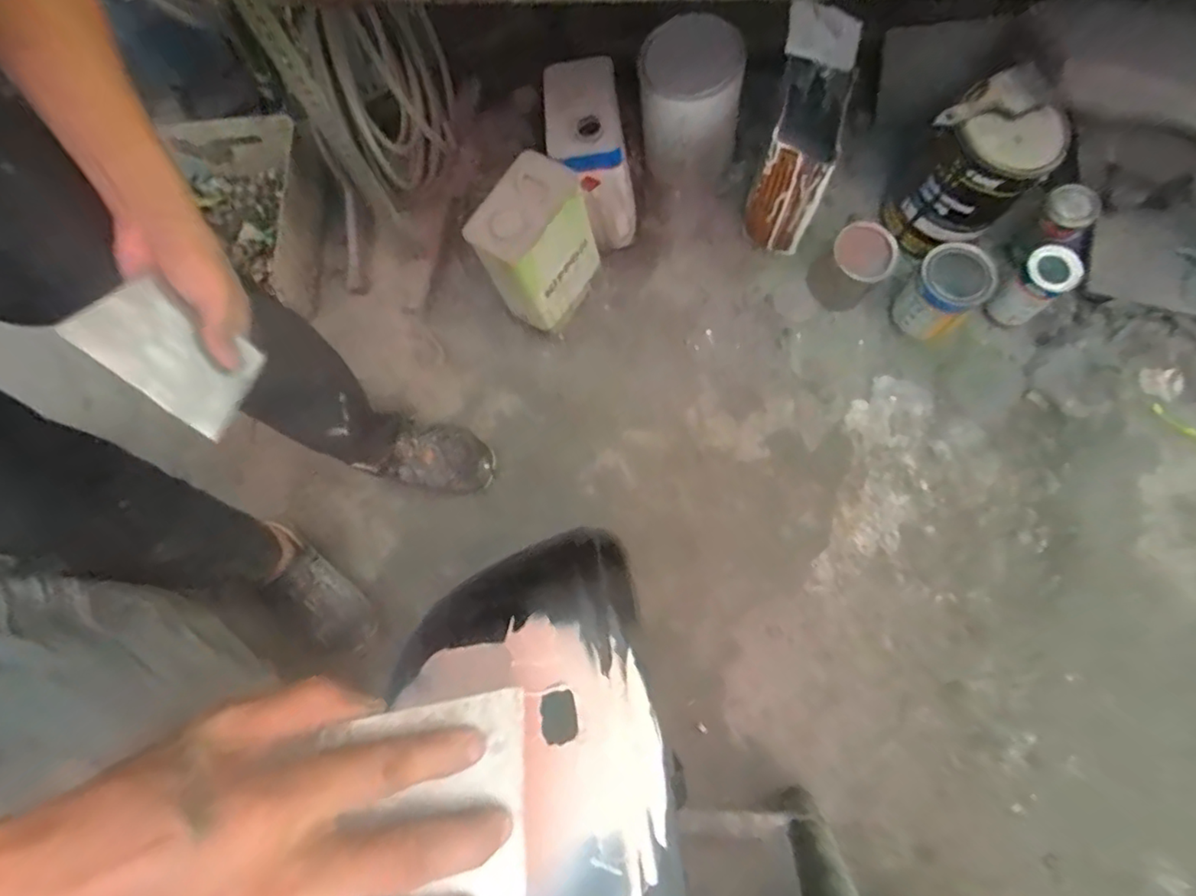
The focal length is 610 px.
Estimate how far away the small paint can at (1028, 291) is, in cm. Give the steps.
Edges: (987, 317), (1077, 253)
Physical size: about 17.4 cm
Size in pixels = sqrt((1077 - 987)^2 + (317 - 253)^2) = 110 px
Depth = focal length * physical size / size in pixels = 610 * 17.4 / 110 = 96.5 cm
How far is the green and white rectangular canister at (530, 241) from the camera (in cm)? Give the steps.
Edges: (580, 183), (496, 290)
Physical size: about 21.0 cm
Size in pixels = sqrt((580 - 496)^2 + (290 - 183)^2) = 136 px
Depth = focal length * physical size / size in pixels = 610 * 21.0 / 136 = 94.2 cm
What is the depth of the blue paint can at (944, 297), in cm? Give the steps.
Edges: (894, 326), (986, 252)
Physical size: about 18.3 cm
Size in pixels = sqrt((986 - 894)^2 + (326 - 252)^2) = 118 px
Depth = focal length * physical size / size in pixels = 610 * 18.3 / 118 = 94.6 cm
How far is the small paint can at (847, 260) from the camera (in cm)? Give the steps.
Edges: (817, 301), (888, 231)
Physical size: about 16.1 cm
Size in pixels = sqrt((888 - 817)^2 + (301 - 231)^2) = 100 px
Depth = focal length * physical size / size in pixels = 610 * 16.1 / 100 = 98.2 cm
